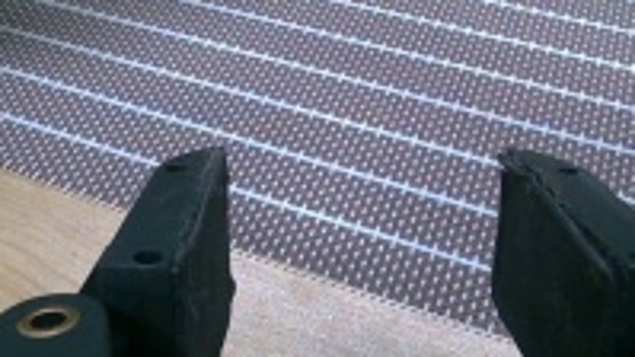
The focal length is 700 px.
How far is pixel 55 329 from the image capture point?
0.217 feet

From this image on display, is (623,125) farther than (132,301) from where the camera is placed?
Yes

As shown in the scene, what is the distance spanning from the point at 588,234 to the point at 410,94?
3.46 inches

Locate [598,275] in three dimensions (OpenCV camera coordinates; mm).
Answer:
(30, 10, 73)

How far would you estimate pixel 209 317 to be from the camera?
85 millimetres

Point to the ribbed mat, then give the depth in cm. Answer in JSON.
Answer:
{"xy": [524, 39], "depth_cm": 17.0}

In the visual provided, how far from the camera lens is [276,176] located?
14.7 centimetres

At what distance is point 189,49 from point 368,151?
5.4 cm

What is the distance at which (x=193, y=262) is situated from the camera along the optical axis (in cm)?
7.8

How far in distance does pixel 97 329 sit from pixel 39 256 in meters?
0.080

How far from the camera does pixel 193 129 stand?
0.156 metres

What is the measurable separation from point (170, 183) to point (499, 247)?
4.8 centimetres

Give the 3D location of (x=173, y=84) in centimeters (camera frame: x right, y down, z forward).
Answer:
(-3.4, -2.2, 16.5)

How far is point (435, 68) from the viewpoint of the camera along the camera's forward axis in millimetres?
165

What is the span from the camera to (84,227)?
14.1 centimetres

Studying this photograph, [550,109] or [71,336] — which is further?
[550,109]

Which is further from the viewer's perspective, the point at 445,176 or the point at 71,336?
the point at 445,176

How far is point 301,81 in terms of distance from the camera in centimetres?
16.4
